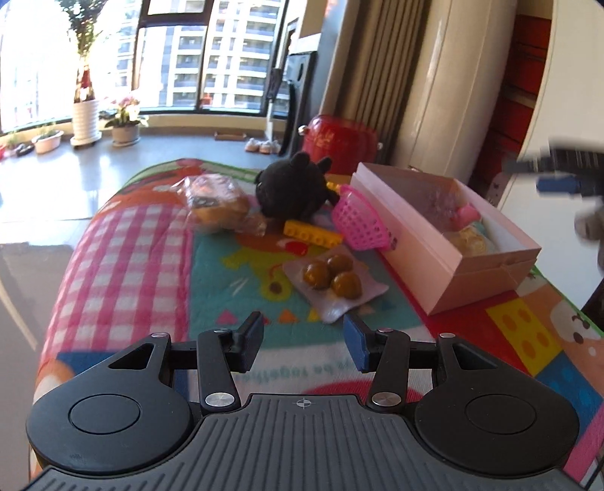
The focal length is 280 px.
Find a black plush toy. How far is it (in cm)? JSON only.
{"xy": [292, 188], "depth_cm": 28.6}
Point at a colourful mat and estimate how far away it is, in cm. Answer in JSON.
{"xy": [150, 246], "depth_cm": 24.0}
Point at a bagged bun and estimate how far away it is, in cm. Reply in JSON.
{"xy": [219, 204], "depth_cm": 25.8}
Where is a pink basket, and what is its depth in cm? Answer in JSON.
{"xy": [360, 223], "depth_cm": 27.3}
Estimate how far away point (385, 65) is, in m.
0.931
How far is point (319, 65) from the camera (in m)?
1.121
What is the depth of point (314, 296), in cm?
23.2
